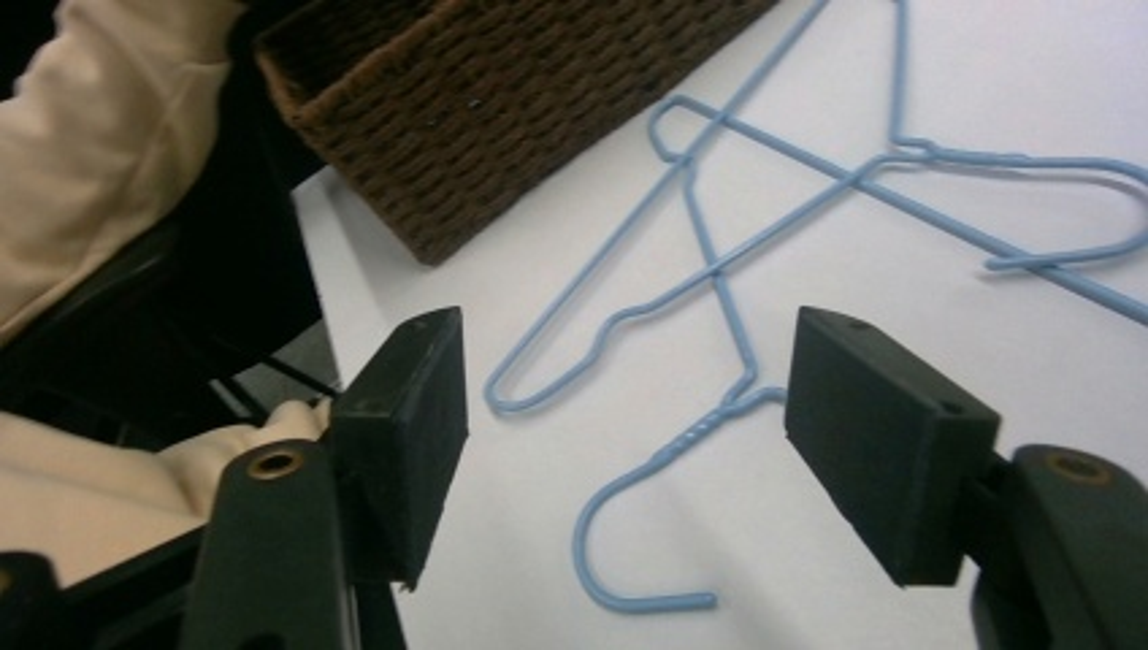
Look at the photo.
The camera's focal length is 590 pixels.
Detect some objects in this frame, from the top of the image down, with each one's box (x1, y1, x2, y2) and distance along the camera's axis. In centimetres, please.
1. brown wicker basket: [257, 0, 777, 265], 33.6 cm
2. blue wire hanger: [485, 0, 1148, 612], 23.2 cm

